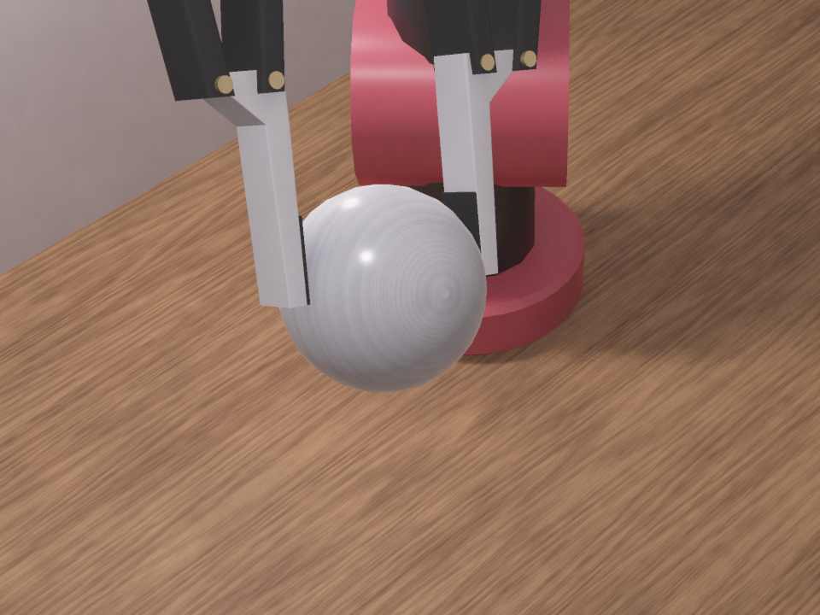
Question: What's the depth of the surface at (554, 296) in this frame?
Answer: 1028 millimetres

Question: Checking: how far is the ball located at (387, 289) from my camera right now?
Answer: 476 millimetres

Question: If I'm looking through this camera, how far away is the surface at (553, 212)?
Answer: 1075 millimetres

